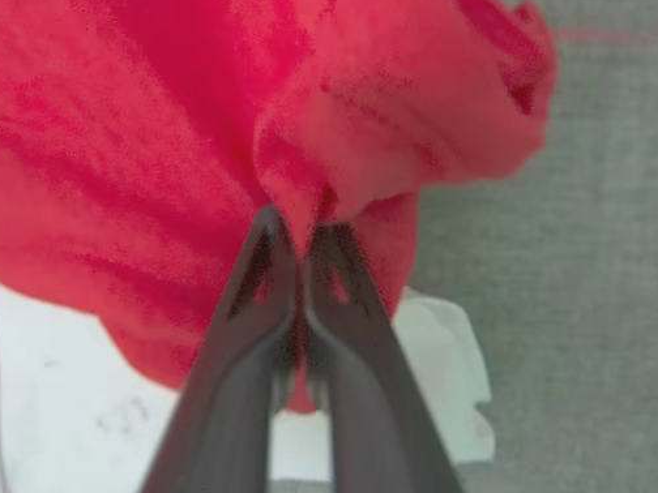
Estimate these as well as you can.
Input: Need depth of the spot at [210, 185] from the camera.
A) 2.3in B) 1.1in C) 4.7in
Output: C
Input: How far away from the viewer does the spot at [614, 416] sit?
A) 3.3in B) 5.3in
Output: B
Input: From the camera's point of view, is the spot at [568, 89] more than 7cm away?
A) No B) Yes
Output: B
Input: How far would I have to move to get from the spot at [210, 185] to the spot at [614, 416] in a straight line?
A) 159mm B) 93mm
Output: B
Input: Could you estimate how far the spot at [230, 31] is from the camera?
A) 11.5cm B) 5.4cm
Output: A
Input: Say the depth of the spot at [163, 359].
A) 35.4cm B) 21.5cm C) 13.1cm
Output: C
